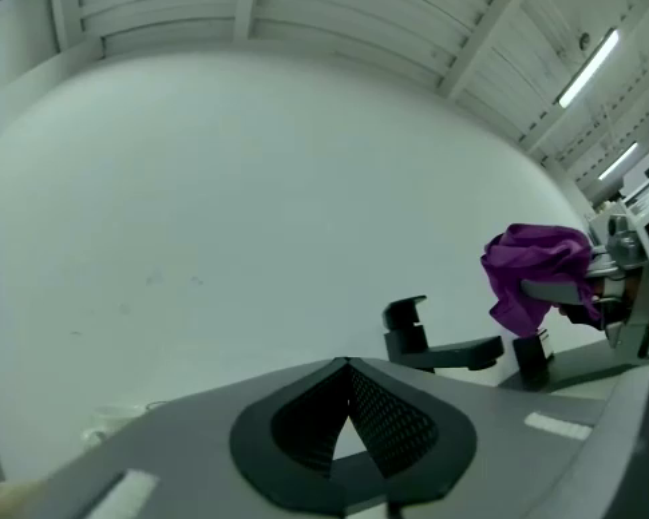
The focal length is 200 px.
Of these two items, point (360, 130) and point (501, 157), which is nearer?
point (360, 130)

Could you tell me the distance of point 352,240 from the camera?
0.366m

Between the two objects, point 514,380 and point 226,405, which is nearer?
point 226,405

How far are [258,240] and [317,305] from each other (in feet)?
0.460

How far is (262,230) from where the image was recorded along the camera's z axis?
331 millimetres

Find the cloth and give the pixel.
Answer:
[531, 274]

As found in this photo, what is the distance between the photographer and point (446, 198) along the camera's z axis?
1.760 ft

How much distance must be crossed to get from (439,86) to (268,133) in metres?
2.538

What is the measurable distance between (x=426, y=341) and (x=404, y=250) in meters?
0.212

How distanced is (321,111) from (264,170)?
401 millimetres

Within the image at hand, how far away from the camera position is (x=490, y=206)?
2.017 ft

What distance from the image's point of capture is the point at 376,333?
29.1cm

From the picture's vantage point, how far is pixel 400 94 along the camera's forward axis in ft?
3.499

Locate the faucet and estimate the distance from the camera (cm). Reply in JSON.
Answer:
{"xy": [440, 357], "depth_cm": 15.1}

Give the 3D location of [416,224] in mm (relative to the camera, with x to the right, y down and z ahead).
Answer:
(215, -85, 439)

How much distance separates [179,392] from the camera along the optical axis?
0.632 feet

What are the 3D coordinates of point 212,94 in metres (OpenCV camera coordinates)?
(-0.392, -0.551, 0.534)

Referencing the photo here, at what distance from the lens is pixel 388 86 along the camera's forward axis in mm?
1100
